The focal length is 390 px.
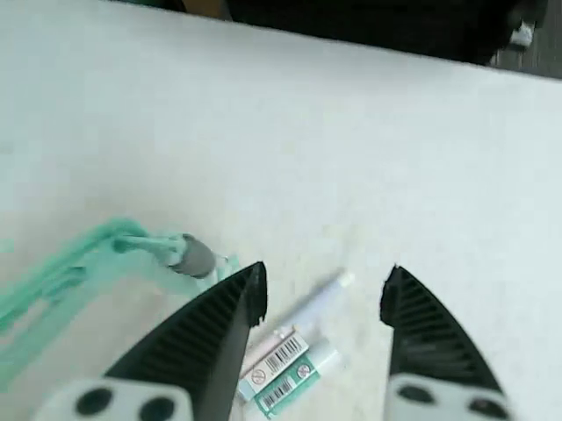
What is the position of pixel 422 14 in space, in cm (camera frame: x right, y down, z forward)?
(18.1, -26.8, 54.3)

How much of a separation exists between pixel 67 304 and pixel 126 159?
14.2 centimetres

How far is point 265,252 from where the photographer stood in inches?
13.71

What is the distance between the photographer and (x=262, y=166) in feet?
1.25

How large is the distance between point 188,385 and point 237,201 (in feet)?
0.95

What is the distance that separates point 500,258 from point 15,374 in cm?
41.2

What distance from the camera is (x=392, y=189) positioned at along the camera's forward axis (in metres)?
0.37

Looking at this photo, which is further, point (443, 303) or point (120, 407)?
point (443, 303)

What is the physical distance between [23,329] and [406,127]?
387 millimetres

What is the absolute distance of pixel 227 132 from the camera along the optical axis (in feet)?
1.29

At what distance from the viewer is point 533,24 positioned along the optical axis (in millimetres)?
571

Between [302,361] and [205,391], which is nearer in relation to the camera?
[205,391]

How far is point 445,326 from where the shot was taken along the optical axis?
0.10 meters

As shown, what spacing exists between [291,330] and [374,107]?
234 mm

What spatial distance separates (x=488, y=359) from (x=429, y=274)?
0.252 feet

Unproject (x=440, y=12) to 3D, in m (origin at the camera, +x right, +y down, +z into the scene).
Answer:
(0.204, -0.269, 0.538)

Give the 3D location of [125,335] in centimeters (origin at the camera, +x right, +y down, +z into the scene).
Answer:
(-13.5, 10.2, 32.5)

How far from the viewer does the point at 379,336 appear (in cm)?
32.1

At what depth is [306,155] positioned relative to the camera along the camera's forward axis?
15.07 inches

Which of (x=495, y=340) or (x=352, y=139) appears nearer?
(x=495, y=340)

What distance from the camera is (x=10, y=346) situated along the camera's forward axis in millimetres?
324

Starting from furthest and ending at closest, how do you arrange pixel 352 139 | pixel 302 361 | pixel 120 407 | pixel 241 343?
pixel 352 139 → pixel 302 361 → pixel 241 343 → pixel 120 407

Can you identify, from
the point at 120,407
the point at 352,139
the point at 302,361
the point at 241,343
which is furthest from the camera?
the point at 352,139
